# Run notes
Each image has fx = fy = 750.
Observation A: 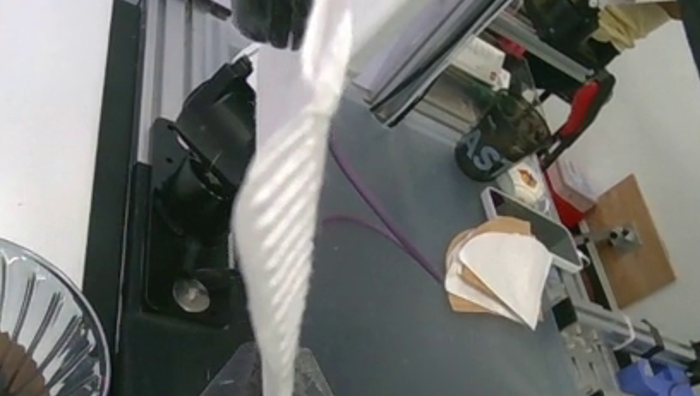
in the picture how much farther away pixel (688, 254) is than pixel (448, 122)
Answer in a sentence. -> My estimate is 147 centimetres.
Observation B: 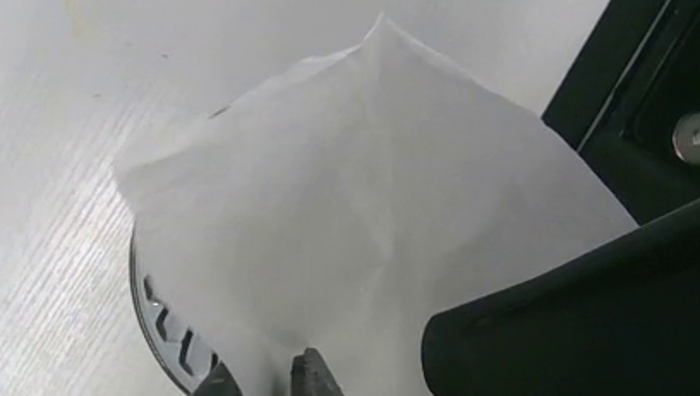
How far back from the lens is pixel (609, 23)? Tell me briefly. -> Looks like 43 centimetres.
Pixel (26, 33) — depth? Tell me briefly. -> 38 centimetres.
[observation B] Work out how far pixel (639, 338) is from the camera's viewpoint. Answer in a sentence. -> It's about 10 centimetres away.
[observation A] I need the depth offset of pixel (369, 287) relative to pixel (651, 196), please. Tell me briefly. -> Approximately -197 centimetres.
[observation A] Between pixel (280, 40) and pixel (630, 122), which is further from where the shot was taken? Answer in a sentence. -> It's pixel (630, 122).
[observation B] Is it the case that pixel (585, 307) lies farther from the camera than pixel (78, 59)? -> No
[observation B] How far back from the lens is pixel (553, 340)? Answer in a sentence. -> Its depth is about 11 centimetres.
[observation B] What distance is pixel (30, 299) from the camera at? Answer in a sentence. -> It's about 37 centimetres away.
